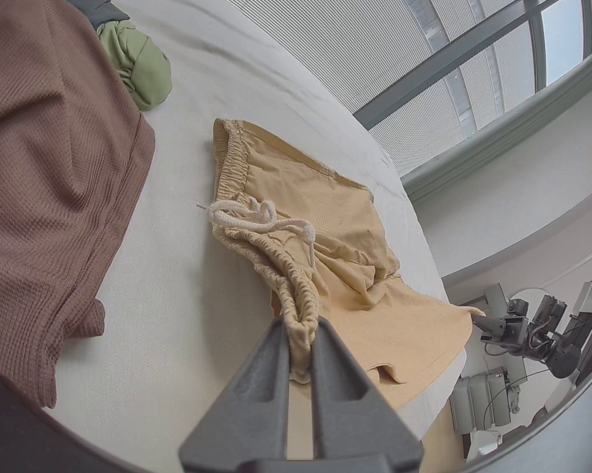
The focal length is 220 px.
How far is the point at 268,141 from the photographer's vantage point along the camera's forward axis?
0.312 metres

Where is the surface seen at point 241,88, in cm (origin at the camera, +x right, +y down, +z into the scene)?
(-10.6, -28.3, 35.5)

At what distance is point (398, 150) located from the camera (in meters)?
1.566

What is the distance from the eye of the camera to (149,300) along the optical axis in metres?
0.150

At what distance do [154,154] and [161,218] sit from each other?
0.240ft

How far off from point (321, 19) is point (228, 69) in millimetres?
936

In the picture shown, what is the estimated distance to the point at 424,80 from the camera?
3.348 feet

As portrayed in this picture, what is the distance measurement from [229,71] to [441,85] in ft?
4.870

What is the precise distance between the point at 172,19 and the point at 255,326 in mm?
547

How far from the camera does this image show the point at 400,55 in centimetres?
97.5

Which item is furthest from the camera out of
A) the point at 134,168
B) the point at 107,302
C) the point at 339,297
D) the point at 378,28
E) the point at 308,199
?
the point at 378,28

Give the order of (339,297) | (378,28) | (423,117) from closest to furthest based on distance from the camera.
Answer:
(339,297)
(378,28)
(423,117)

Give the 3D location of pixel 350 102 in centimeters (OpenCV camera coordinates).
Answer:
(37.3, -89.6, 127.5)

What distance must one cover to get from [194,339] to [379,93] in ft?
5.316

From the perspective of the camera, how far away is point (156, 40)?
0.223 metres

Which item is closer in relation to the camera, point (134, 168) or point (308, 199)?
point (134, 168)

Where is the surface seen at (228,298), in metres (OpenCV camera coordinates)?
(-0.064, 0.060, 0.202)

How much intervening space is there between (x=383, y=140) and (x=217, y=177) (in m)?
1.598

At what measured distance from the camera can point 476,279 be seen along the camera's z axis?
1854mm

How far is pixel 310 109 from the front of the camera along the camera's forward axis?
1.970ft

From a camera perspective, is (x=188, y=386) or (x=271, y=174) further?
(x=271, y=174)

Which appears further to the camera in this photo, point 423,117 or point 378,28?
point 423,117

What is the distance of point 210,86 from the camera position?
29.3 centimetres
